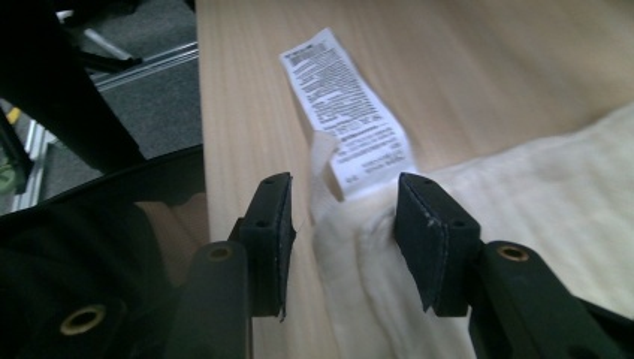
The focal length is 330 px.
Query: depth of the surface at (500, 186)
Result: 117 mm
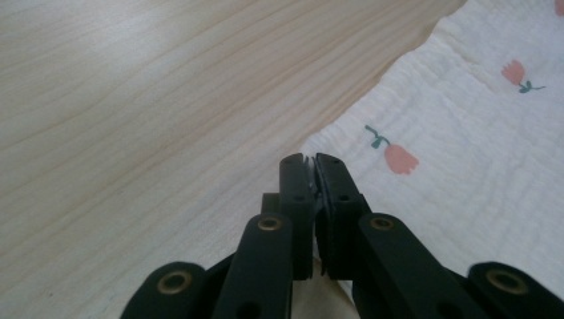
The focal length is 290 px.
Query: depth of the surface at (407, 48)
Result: 168 mm
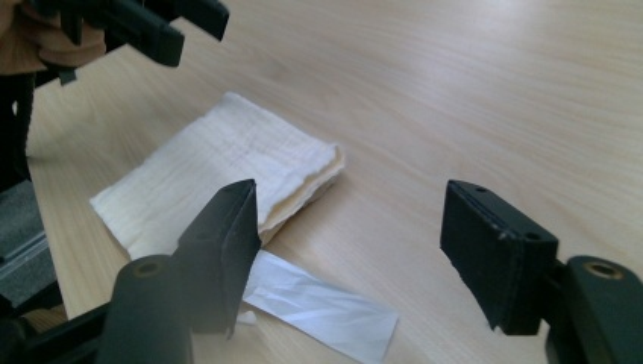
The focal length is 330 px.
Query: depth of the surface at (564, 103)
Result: 242 mm
